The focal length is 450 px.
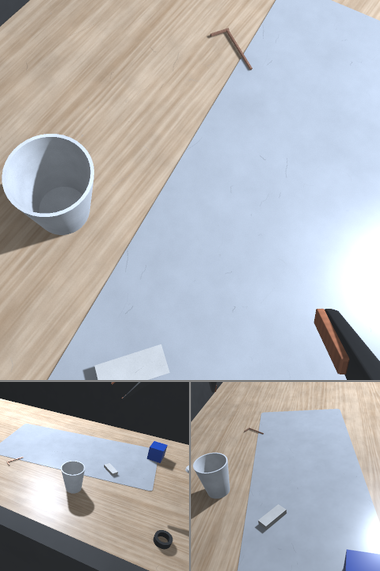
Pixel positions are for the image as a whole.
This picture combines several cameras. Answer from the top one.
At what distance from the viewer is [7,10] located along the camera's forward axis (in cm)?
73.3

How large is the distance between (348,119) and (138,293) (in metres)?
0.30

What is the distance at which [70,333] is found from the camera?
403 millimetres

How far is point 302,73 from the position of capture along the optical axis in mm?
542

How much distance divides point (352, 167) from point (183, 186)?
183 millimetres

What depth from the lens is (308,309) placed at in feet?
1.43

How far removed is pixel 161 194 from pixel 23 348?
0.636 ft

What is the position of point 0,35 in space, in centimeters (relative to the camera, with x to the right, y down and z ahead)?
(-22.5, -18.3, 51.9)

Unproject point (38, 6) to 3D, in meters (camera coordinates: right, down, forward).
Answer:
(-0.187, -0.227, 0.542)

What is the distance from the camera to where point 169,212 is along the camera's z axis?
45.7 cm

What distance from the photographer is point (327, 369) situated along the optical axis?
16.43 inches

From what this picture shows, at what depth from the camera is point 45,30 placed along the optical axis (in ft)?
1.74

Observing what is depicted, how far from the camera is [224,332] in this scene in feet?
1.37

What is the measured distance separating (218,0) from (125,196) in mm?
288
